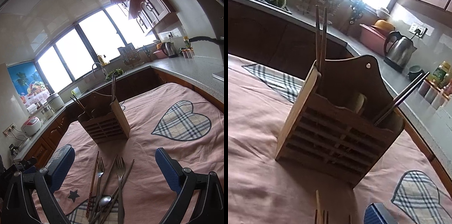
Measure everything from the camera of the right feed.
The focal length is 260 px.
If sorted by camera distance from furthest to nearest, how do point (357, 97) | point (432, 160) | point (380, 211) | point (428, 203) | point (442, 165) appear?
1. point (432, 160)
2. point (442, 165)
3. point (428, 203)
4. point (357, 97)
5. point (380, 211)

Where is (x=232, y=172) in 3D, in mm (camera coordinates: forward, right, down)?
(282, -127, 73)

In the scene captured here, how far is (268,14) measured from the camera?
1243 millimetres

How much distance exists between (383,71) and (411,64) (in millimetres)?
556

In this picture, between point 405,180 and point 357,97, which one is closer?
point 357,97

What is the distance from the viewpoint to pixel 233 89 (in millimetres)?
445

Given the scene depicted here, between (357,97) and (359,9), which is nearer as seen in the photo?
(357,97)

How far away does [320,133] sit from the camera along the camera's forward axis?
0.35 m

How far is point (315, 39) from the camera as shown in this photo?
139.0 cm

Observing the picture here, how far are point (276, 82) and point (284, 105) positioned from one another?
10.4cm

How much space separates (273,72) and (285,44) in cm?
80.5

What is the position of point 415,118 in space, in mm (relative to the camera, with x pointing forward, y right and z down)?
(841, 256, 17)

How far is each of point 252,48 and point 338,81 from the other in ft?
3.58

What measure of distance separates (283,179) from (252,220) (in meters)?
0.09

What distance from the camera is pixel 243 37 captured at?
49.93 inches

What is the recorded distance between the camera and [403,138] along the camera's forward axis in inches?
28.50

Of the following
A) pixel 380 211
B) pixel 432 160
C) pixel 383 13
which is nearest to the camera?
pixel 380 211

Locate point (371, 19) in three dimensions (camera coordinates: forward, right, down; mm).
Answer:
(1953, 279, -732)

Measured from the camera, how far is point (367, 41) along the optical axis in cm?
180.7

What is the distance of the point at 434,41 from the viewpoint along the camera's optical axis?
1.63 metres

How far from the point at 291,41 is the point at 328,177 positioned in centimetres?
111.7

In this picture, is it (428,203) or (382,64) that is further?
(382,64)

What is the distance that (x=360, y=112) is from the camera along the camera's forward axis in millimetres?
339
